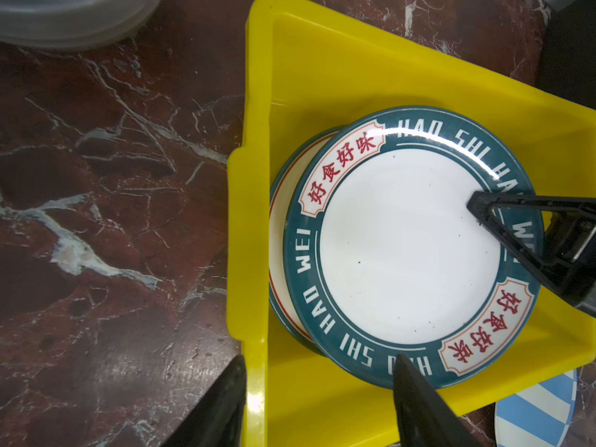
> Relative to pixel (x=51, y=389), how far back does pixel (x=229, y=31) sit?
Approx. 3.2 cm.
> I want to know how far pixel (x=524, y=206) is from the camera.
Approx. 17.2 cm.
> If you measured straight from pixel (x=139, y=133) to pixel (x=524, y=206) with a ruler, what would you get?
Approx. 29.3 cm.
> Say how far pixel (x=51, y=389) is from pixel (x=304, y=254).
Approx. 19.3 cm.
